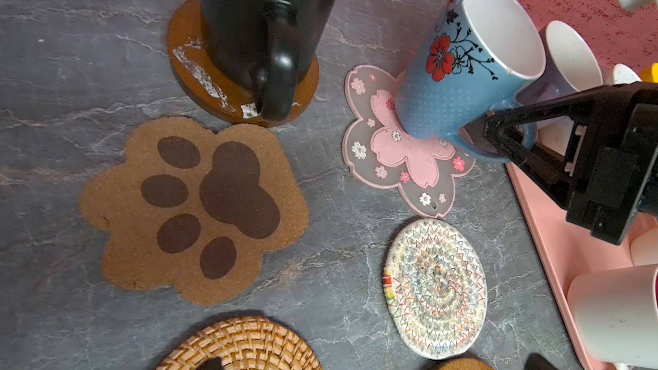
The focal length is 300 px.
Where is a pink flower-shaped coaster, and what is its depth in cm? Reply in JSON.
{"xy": [407, 167], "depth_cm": 28.4}
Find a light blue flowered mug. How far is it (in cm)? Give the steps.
Location: (449, 96)
Endpoints: (422, 45), (526, 87)
Span in the image = √((526 − 422)² + (87 − 45)²) = 112 px
Physical span ≈ 7.7 cm
Depth = focal length × physical span / span in the image = 300 × 7.7 / 112 = 20.6 cm
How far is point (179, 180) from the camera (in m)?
0.194
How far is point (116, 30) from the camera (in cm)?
20.9
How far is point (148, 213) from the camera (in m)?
0.181
